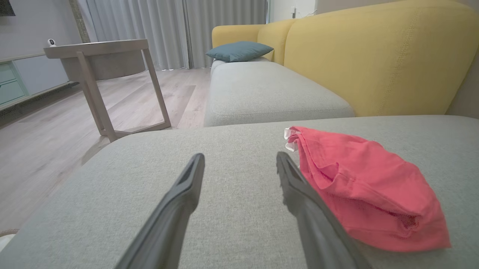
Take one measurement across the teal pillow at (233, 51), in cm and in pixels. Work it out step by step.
Actual span: about 64.3 cm
Opposite edges: (206, 54), (273, 48)
Span in the image = sqrt((273 - 206)^2 + (54 - 48)^2) = 67 px
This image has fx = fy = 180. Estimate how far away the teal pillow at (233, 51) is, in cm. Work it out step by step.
Depth = focal length * actual span / span in the image = 180 * 64.3 / 67 = 172.7 cm
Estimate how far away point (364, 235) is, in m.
0.164
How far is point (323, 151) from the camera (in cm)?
21.0
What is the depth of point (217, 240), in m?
0.203
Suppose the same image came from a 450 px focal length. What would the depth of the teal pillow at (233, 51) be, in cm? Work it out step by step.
Depth = focal length * actual span / span in the image = 450 * 64.3 / 67 = 431.9 cm
